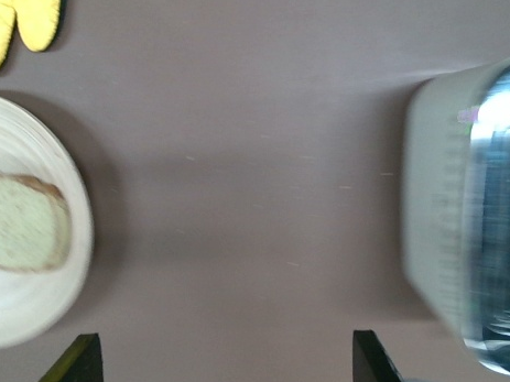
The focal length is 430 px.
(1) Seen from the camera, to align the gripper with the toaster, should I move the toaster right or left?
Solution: left
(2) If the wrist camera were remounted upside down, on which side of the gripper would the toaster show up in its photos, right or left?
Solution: left
